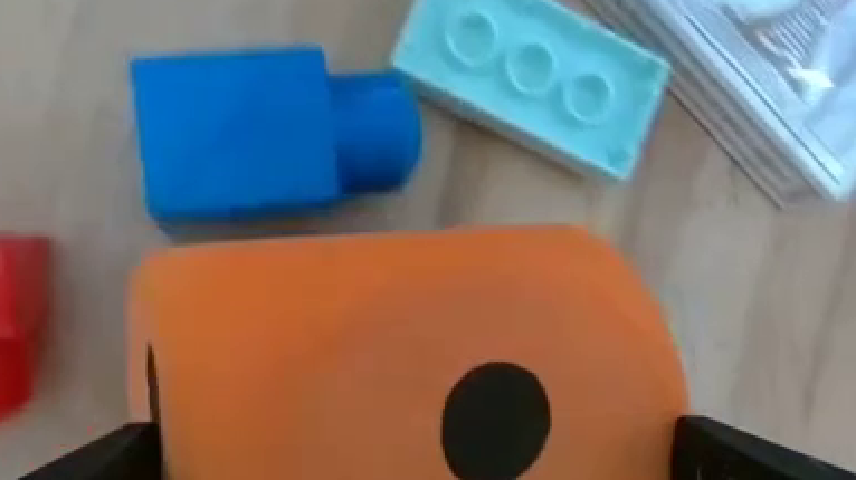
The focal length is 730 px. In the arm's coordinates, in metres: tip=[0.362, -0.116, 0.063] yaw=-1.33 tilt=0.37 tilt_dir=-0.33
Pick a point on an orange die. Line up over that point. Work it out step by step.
Orange die: at (403, 465)
Going straight down, the gripper lands at: (410, 443)
Offset right in the image ≈ -0.004 m
Offset up in the image ≈ -0.001 m
Image right, in the arm's axes = (cos(yaw), sin(yaw)) = (cos(-1.33), sin(-1.33)) = (0.238, -0.971)
Image up, in the arm's axes = (-sin(yaw), cos(yaw)) = (0.971, 0.238)
Move = offset right × image right + offset up × image up = -0.004 × (0.238, -0.971) + (-0.001) × (0.971, 0.238) = (-0.002, 0.004) m
Target = tip + move = (0.362, -0.116) + (-0.002, 0.004) = (0.360, -0.112) m
Length of the move = √((-0.002)² + 0.004²) = 0.004 m
Lined up already (within 0.02 m)? 0.004 < 0.02, so yes
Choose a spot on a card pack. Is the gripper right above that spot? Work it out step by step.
Card pack: at (785, 32)
Going straight down, the gripper lands at: (410, 443)
Offset right in the image ≈ 0.111 m
Offset up in the image ≈ 0.086 m
Image right, in the arm's axes = (cos(yaw), sin(yaw)) = (cos(-1.33), sin(-1.33)) = (0.238, -0.971)
Image up, in the arm's axes = (-sin(yaw), cos(yaw)) = (0.971, 0.238)
Move = offset right × image right + offset up × image up = 0.111 × (0.238, -0.971) + 0.086 × (0.971, 0.238) = (0.110, -0.087) m
Target = tip + move = (0.362, -0.116) + (0.110, -0.087) = (0.472, -0.203) m
Length of the move = √(0.110² + (-0.087)²) = 0.140 m
Lined up (within 0.02 m)? 0.140 ≥ 0.02, so no
